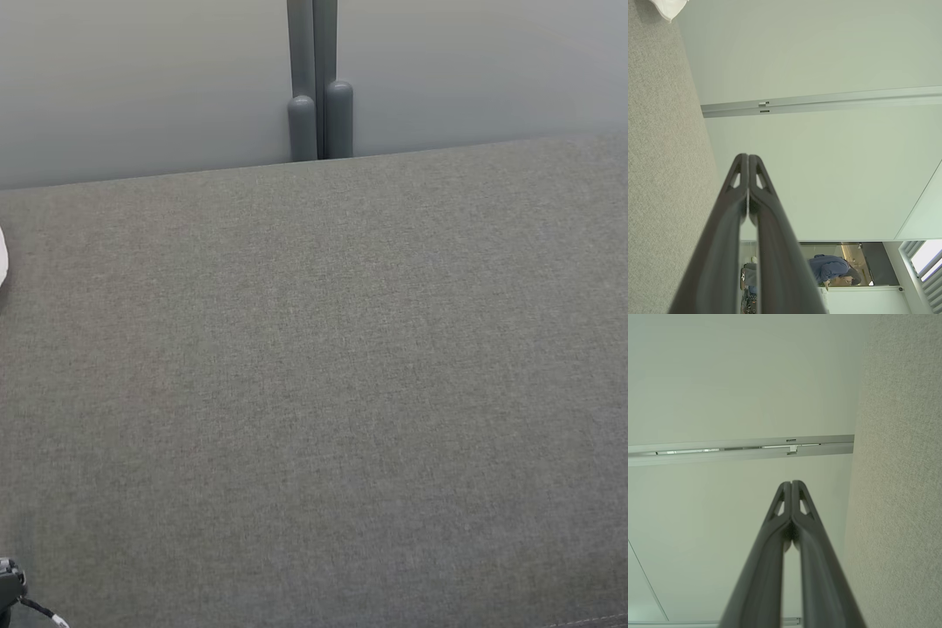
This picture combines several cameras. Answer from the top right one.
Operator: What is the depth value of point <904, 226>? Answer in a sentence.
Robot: From where the picture was taken, point <904, 226> is about 130.6 centimeters away.
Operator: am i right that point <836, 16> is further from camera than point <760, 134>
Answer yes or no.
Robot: no
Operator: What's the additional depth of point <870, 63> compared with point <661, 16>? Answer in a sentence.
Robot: The range offset of point <870, 63> beyond point <661, 16> is 45.1 centimeters.
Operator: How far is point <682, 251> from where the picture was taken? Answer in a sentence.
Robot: From the viewpoint of this photo, point <682, 251> is 26.5 centimeters away.
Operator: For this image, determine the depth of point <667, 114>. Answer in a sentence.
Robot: Point <667, 114> appears at a camera distance of 23.5 centimeters.
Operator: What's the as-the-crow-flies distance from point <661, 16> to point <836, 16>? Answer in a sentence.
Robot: The estimated distance from point <836, 16> to point <661, 16> is 49.4 centimeters.
